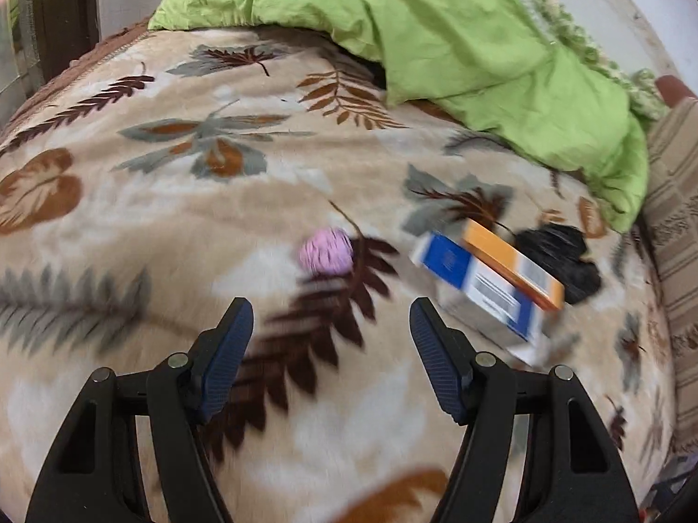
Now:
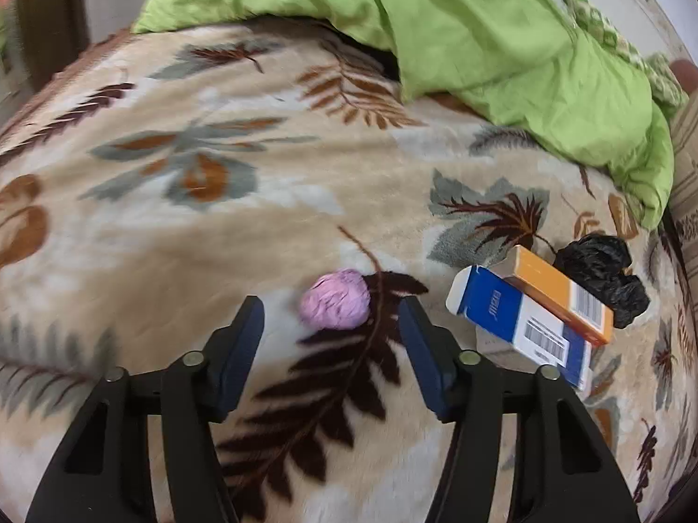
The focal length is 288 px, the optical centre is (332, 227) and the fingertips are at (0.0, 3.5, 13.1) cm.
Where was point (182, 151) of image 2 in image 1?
[203, 137]
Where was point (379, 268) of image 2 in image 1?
[361, 234]
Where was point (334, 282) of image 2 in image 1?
[327, 235]
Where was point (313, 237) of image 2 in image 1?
[310, 207]
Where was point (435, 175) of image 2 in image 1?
[409, 168]
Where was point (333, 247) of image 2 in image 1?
[325, 216]
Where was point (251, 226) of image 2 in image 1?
[263, 196]
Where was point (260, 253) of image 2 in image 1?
[270, 215]
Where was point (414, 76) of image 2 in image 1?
[398, 86]
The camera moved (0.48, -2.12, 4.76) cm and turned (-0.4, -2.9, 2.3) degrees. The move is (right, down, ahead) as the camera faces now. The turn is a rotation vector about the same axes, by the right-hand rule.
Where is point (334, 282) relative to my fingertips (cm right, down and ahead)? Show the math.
Same point in image 1: (327, 235)
Lens distortion: small
Corrected for the turn = (327, 235) rotated by (0.4, 2.9, -2.3) degrees = (342, 233)
Parallax in y = 233 - 282 = -49 px
Pixels from centre = 233 - 227 = 6 px
Depth = (focal length · move down - pixels from centre · move ahead) / parallax = (288 · (-2.12) - 6 · 4.76) / (-49) = (-610.56 - 28.56) / (-49) = -639.12 / (-49) = 13.0 cm
Right of the camera = (x - centre x) · depth / focal length = (334 - 332) · 13.0 / 288 = 0.1 cm
Down from the camera = (y - centre y) · depth / focal length = (282 - 227) · 13.0 / 288 = 2.5 cm
Offset = (right, down, depth) - fingertips = (0.1, 2.5, 13.0) - (0.0, 3.5, 13.1) = (0.1, -1.0, -0.1) cm
Between the fingers? yes
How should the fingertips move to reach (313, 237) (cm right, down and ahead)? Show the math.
Same point in image 1: (310, 207)
Lens distortion: small
Corrected for the turn = (310, 207) rotated by (0.4, 2.9, -2.3) degrees = (324, 206)
Parallax in y = 206 - 237 = -31 px
Pixels from centre = 206 - 227 = -21 px
Depth = (focal length · move down - pixels from centre · move ahead) / parallax = (288 · (-2.12) - (-21) · 4.76) / (-31) = (-610.56 - (-99.96)) / (-31) = -510.6 / (-31) = 16.5 cm
Right of the camera = (x - centre x) · depth / focal length = (313 - 332) · 16.5 / 288 = -1.1 cm
Down from the camera = (y - centre y) · depth / focal length = (237 - 227) · 16.5 / 288 = 0.6 cm
Offset = (right, down, depth) - fingertips = (-1.1, 0.6, 16.5) - (0.0, 3.5, 13.1) = (-1.1, -2.9, 3.4) cm
Between the fingers? no
